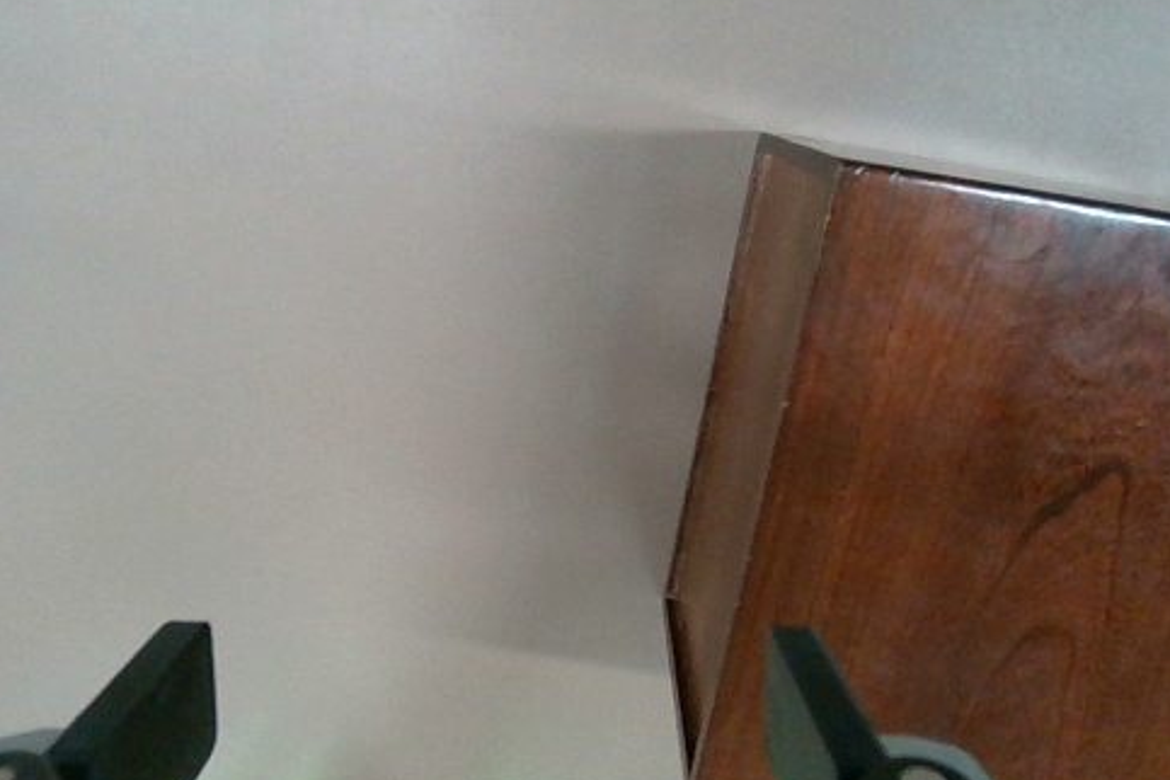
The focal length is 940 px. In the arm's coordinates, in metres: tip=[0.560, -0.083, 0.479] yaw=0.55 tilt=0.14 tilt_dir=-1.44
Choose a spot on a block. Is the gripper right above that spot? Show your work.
Block: pixel (1006, 449)
Where the gripper would land: (572, 260)
Error right in the picture ≈ 0.206 m
Error up in the picture ≈ -0.057 m
Picture right, in the arm's axes = (cos(yaw), sin(yaw)) = (cos(0.55), sin(0.55)) = (0.853, 0.523)
Picture up, in the arm's axes = (-sin(yaw), cos(yaw)) = (-0.523, 0.853)
Move = error right * picture right + error up * picture up = 0.206 * (0.853, 0.523) + (-0.057) * (-0.523, 0.853) = (0.206, 0.059) m
Goal = tip + move = (0.560, -0.083) + (0.206, 0.059) = (0.766, -0.024) m
Length of the move = sqrt(0.206^2 + 0.059^2) = 0.214 m
Lined up (within 0.02 m)? 0.214 >= 0.02, so no
